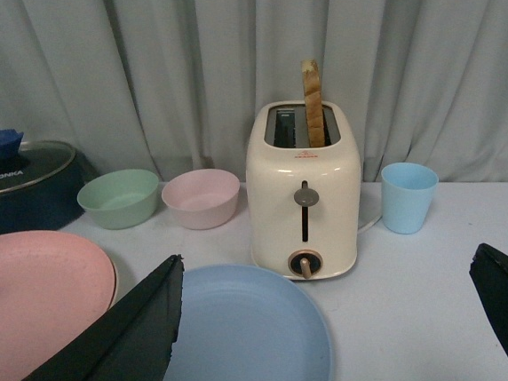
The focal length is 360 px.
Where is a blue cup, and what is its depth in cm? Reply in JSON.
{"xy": [400, 218], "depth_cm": 49.2}
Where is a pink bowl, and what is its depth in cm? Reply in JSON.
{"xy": [200, 197], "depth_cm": 59.3}
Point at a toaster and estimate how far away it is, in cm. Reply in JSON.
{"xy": [303, 188], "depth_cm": 35.4}
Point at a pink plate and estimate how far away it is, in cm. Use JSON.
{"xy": [58, 280], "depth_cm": 43.7}
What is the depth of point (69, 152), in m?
0.556
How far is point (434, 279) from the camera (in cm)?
43.5
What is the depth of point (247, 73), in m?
0.509
